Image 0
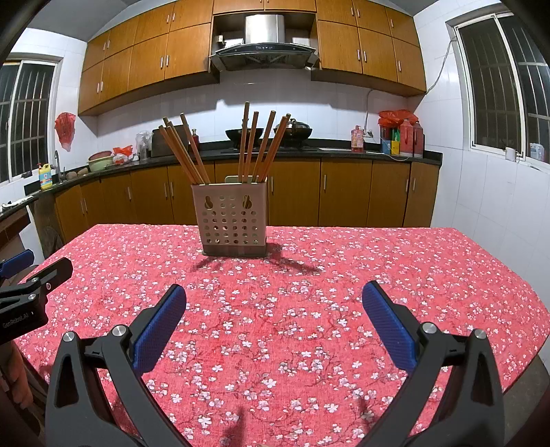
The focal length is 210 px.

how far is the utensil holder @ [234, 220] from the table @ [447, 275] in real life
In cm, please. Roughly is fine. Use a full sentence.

In the real scene, the table @ [447, 275] and the utensil holder @ [234, 220] are separated by 44cm, point to point.

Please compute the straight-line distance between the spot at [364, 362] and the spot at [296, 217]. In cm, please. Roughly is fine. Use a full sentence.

The segment joining the spot at [364, 362] and the spot at [296, 217] has a length of 146cm.

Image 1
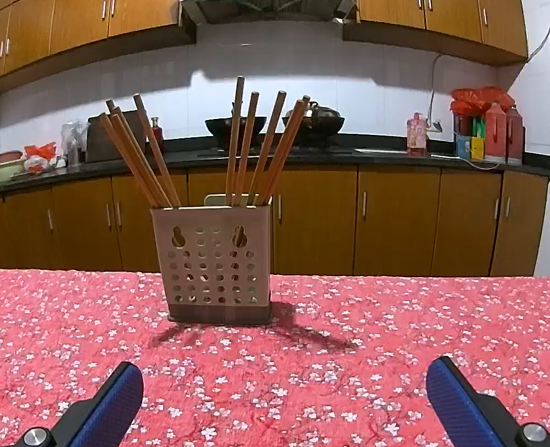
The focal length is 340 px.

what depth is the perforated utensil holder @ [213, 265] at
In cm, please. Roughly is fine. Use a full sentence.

The distance from the camera to the perforated utensil holder @ [213, 265] comes out to 38cm.

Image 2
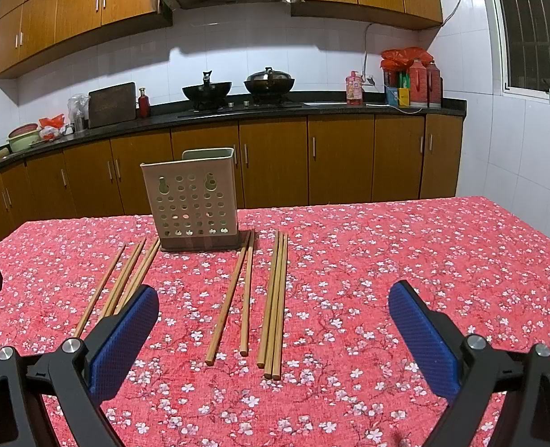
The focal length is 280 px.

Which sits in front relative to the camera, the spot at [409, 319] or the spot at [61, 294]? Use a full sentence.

Comparing the spot at [409, 319] with the spot at [61, 294], the nearer to the camera is the spot at [409, 319].

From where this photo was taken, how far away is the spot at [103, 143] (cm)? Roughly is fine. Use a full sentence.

The camera sees the spot at [103, 143] at a depth of 136cm.

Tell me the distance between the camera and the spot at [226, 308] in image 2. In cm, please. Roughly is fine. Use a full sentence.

By my estimate, the spot at [226, 308] in image 2 is 30cm from the camera.

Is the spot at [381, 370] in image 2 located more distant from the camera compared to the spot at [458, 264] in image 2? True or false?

false

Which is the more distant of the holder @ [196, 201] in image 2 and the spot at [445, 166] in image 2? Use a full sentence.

Depth comparison of the holder @ [196, 201] in image 2 and the spot at [445, 166] in image 2: the farther is the spot at [445, 166] in image 2.

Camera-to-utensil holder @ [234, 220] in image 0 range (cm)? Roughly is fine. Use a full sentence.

The camera sees the utensil holder @ [234, 220] in image 0 at a depth of 39cm.

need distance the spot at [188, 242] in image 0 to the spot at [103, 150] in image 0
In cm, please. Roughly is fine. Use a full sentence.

The direct distance between the spot at [188, 242] in image 0 and the spot at [103, 150] in image 0 works out to 253cm.

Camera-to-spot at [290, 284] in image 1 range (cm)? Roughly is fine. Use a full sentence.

The z-distance from the camera to the spot at [290, 284] in image 1 is 51cm.

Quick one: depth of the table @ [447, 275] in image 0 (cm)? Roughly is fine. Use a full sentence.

The camera sees the table @ [447, 275] in image 0 at a depth of 31cm.

